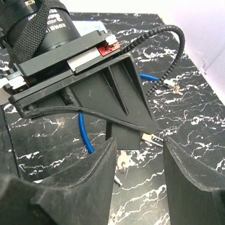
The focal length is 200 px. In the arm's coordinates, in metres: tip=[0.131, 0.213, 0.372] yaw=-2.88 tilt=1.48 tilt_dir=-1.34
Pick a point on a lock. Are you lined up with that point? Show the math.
Lock: pixel (123, 136)
Where the gripper would land if lowered straight down: (82, 214)
Gap right in the image ≈ -0.001 m
Gap up in the image ≈ 0.025 m
Image right, in the arm's axes = (cos(yaw), sin(yaw)) = (cos(-2.88), sin(-2.88)) = (-0.966, -0.259)
Image up, in the arm's axes = (-sin(yaw), cos(yaw)) = (0.259, -0.966)
Move = gap right × image right + gap up × image up = -0.001 × (-0.966, -0.259) + 0.025 × (0.259, -0.966) = (0.007, -0.024) m
Goal = tip + move = (0.131, 0.213) + (0.007, -0.024) = (0.138, 0.189) m
Length of the move = √(0.007² + (-0.024)²) = 0.025 m
Lined up (within 0.02 m)? 0.025 ≥ 0.02, so no
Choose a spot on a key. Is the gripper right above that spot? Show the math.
Key: pixel (123, 161)
Where the gripper would land if lowered straight down: (82, 214)
Gap right in the image ≈ 0.085 m
Gap up in the image ≈ 0.127 m
Image right, in the arm's axes = (cos(yaw), sin(yaw)) = (cos(-2.88), sin(-2.88)) = (-0.966, -0.259)
Image up, in the arm's axes = (-sin(yaw), cos(yaw)) = (0.259, -0.966)
Move = gap right × image right + gap up × image up = 0.085 × (-0.966, -0.259) + 0.127 × (0.259, -0.966) = (-0.049, -0.145) m
Goal = tip + move = (0.131, 0.213) + (-0.049, -0.145) = (0.082, 0.068) m
Length of the move = √((-0.049)² + (-0.145)²) = 0.153 m
Lined up (within 0.02 m)? 0.153 ≥ 0.02, so no
